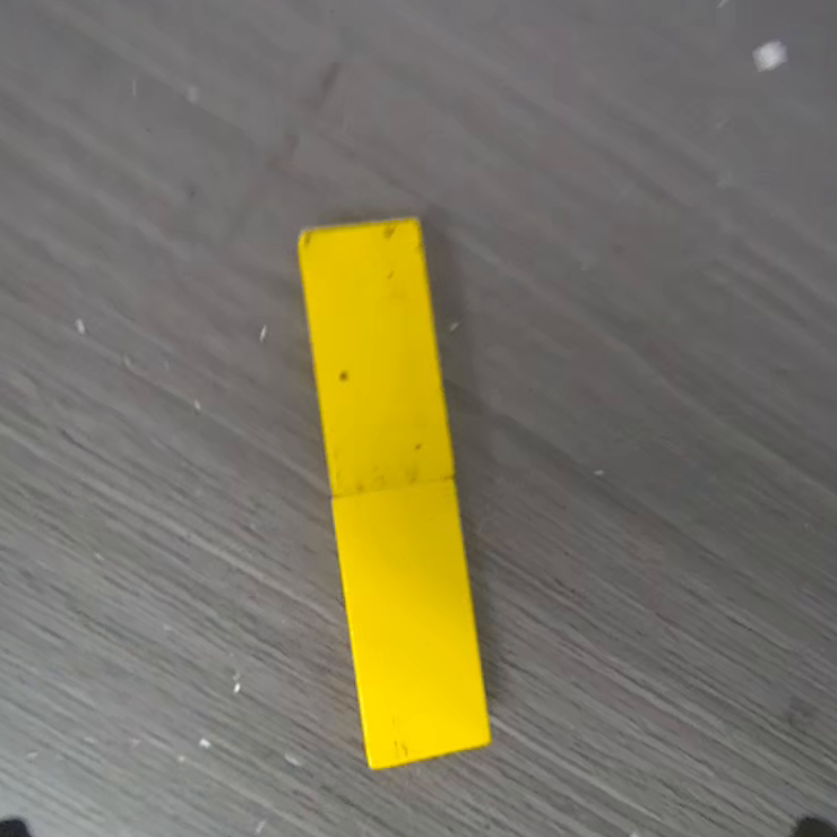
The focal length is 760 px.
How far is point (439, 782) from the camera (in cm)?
18.8
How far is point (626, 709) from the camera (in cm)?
19.7
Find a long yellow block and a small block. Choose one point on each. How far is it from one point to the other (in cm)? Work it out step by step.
Long yellow block: at (368, 294), depth: about 18.1 cm
Small block: at (398, 531), depth: about 17.7 cm
Difference in the image plane: about 5.2 cm
Depth difference = 18.1 - 17.7 = 0.4 cm
Distance = sqrt(difference in the image plane^2 + depth difference^2) = sqrt(5.2^2 + 0.4^2) = 5.2 cm
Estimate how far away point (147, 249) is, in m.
0.189
